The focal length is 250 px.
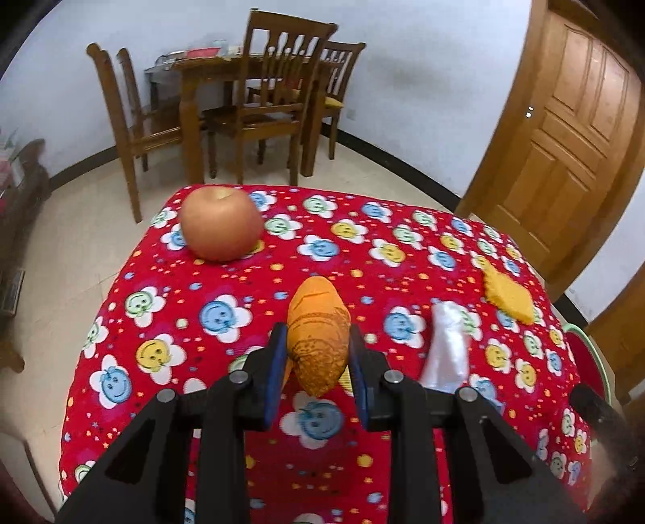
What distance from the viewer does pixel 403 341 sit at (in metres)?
0.185

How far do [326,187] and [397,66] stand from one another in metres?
1.081

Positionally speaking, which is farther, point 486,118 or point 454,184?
point 454,184

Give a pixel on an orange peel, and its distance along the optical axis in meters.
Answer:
(319, 331), 0.106 meters

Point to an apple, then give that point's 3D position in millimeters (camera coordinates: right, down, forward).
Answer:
(220, 228), at (-80, -31, 186)

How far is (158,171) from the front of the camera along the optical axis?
1.339 meters

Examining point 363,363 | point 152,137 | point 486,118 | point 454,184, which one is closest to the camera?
point 363,363

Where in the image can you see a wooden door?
(564, 133)

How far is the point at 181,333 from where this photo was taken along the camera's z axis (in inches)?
6.22

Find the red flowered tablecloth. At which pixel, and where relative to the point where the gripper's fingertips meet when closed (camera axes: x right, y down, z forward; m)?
(226, 347), offset (-0.065, 0.022, 0.029)

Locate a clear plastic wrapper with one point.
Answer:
[448, 347]

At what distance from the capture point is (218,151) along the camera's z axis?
5.182ft

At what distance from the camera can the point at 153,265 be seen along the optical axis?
19.5 centimetres

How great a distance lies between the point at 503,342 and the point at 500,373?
0.039 m

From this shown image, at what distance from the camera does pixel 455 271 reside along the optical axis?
25.3 centimetres

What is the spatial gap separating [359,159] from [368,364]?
1967 millimetres

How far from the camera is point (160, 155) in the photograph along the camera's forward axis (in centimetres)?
150.5

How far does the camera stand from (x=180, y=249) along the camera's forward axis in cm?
21.3

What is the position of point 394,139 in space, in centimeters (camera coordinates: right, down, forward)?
(55.9, -95.0, 161.1)

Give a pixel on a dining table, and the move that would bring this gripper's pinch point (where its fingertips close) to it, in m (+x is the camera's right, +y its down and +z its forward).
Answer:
[190, 121], offset (-0.512, -0.613, 0.630)

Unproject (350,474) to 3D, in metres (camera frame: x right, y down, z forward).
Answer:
(0.019, 0.129, 0.113)

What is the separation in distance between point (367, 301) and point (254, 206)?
0.425 ft
